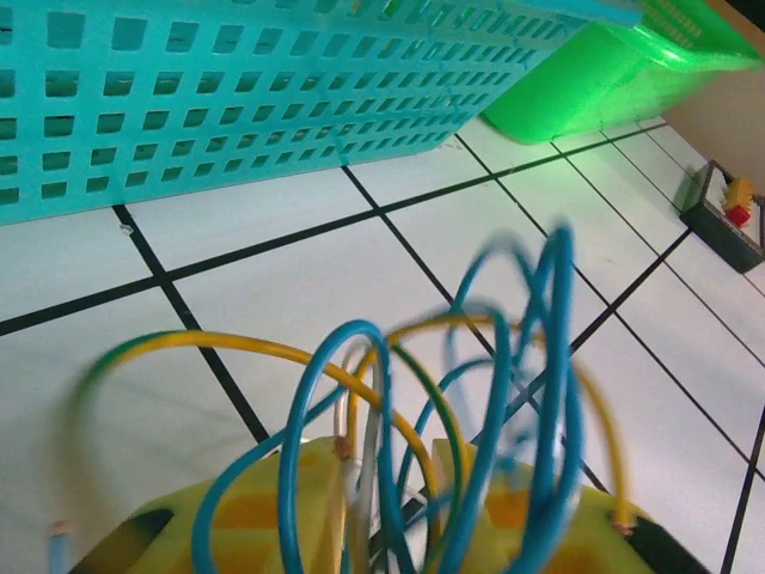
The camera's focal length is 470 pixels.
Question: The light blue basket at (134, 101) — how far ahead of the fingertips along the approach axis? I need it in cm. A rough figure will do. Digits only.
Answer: 5

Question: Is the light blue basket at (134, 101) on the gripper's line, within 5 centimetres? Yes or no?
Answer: No

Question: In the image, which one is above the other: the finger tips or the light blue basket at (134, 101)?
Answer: The light blue basket at (134, 101)

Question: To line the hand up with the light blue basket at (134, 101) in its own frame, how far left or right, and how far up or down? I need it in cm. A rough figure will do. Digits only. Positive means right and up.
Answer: (-6, 6)

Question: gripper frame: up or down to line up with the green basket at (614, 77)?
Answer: up

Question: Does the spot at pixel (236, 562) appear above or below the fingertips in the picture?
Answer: Below

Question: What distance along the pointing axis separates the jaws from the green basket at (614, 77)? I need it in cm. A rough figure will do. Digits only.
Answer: 22

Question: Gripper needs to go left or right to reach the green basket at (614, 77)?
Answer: right

